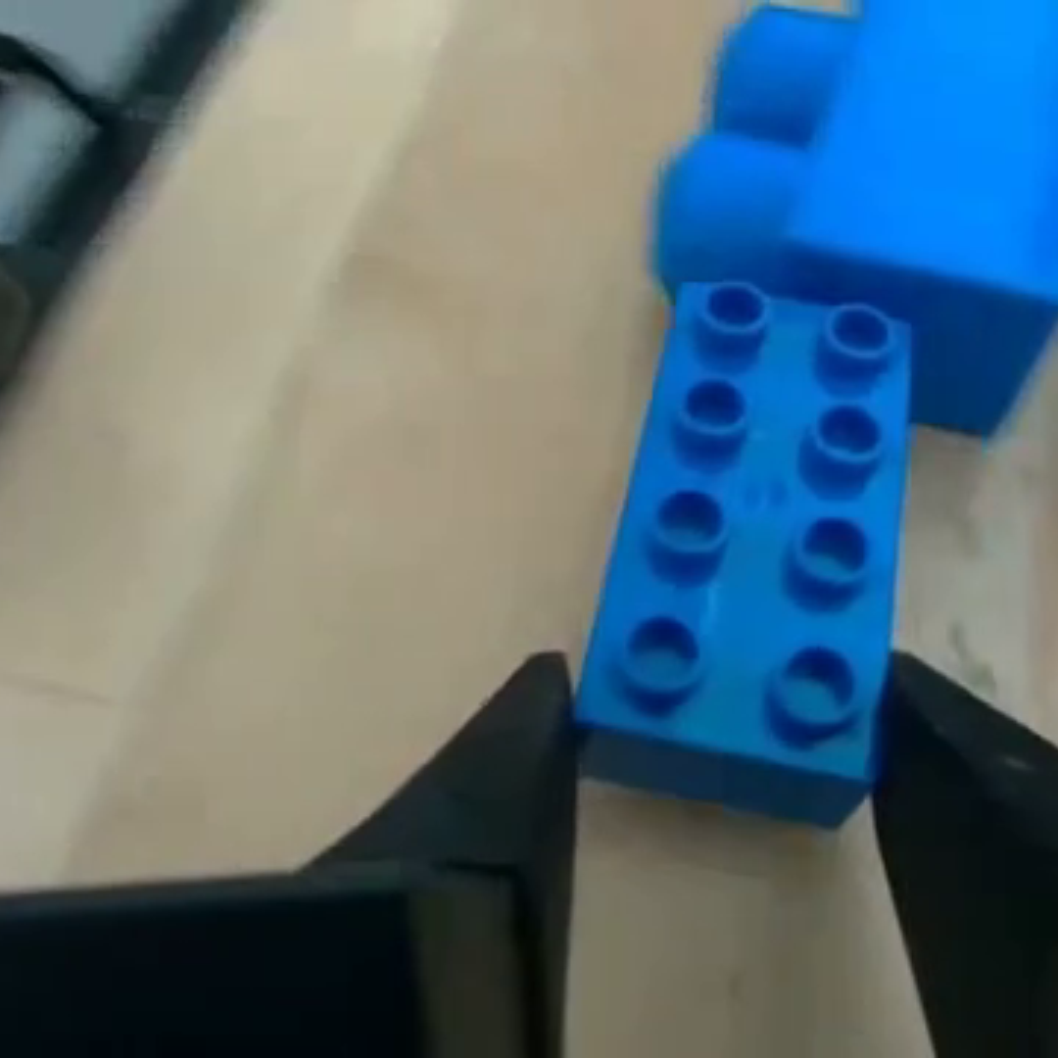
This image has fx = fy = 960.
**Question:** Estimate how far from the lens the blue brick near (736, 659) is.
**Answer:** 10.0 cm.

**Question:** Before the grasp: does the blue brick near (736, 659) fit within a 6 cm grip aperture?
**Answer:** Yes.

